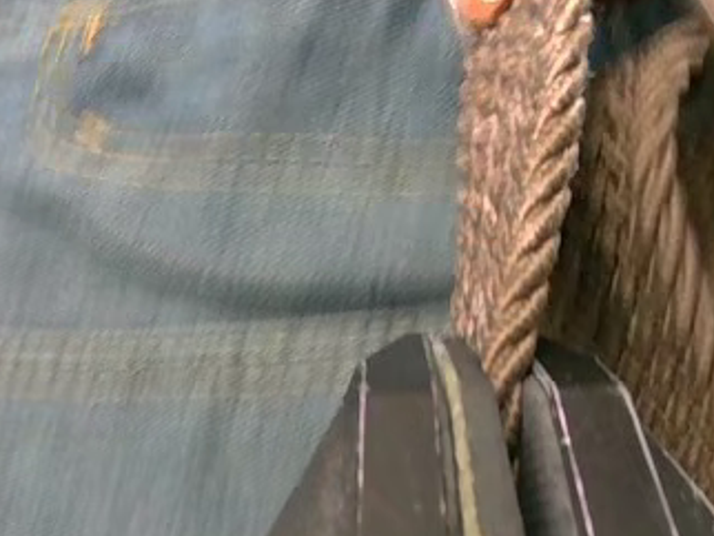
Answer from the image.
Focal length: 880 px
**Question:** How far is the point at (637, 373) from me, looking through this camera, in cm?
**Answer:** Approx. 9.7cm

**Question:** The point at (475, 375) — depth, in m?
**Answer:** Approx. 0.078m

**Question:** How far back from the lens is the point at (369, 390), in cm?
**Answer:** Approx. 7.5cm

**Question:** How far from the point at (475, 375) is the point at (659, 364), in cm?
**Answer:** Approx. 3.0cm

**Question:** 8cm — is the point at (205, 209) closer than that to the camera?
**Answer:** No

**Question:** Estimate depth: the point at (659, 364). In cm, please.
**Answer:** Approx. 9.6cm

